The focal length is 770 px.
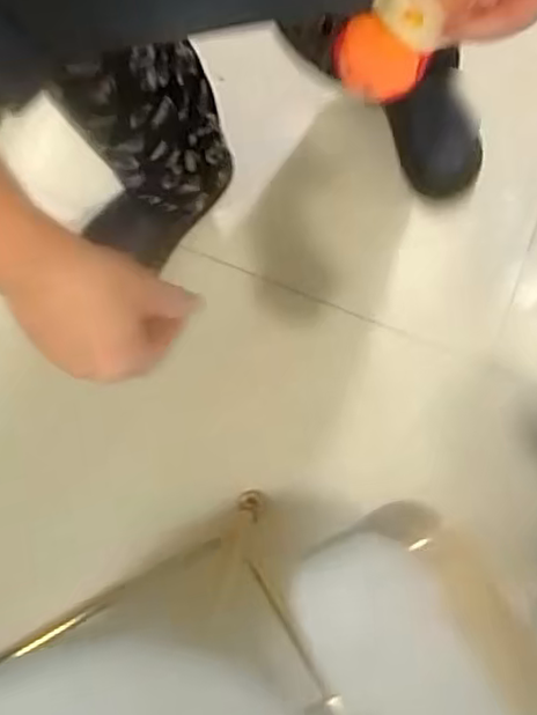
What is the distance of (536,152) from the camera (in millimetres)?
1011

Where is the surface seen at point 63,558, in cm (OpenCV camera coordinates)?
(-30.5, 29.7, 117.4)

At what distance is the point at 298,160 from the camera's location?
3.374ft

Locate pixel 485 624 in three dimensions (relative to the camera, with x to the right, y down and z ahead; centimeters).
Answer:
(28.0, 34.3, 100.1)

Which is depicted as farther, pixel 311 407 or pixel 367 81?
pixel 311 407

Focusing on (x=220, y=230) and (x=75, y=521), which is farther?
(x=75, y=521)

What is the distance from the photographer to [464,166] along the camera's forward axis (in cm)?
101.5

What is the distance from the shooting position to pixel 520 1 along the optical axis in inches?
10.05

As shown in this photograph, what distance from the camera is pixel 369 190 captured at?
1026 millimetres

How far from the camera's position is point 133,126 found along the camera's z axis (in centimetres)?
68.8

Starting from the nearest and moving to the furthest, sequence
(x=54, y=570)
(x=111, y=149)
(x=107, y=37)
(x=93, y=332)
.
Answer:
1. (x=93, y=332)
2. (x=107, y=37)
3. (x=111, y=149)
4. (x=54, y=570)

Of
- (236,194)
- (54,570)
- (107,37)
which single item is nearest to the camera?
(107,37)

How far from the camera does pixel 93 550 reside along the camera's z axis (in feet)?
3.916

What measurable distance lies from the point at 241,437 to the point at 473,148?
21.93 inches

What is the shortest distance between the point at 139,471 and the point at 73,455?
0.361 feet

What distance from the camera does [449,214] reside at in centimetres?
101.6

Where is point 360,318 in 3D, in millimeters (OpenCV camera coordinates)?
(121, -51, 1006)

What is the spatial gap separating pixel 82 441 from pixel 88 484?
80 millimetres

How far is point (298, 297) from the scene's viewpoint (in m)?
1.009

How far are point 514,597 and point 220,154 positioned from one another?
2.267 ft

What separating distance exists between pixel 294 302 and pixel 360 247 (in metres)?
0.117

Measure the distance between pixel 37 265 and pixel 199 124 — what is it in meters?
0.500

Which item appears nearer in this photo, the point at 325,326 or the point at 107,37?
the point at 107,37
